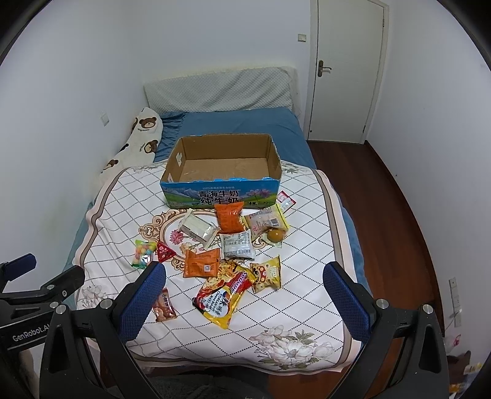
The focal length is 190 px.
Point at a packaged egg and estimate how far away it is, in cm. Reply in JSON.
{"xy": [274, 234], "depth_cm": 53.2}
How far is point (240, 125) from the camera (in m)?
1.517
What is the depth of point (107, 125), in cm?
111.3
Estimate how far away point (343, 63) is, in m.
1.301
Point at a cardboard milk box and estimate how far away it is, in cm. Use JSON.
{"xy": [222, 171], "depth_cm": 68.2}
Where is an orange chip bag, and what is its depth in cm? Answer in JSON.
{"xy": [229, 216], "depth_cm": 53.5}
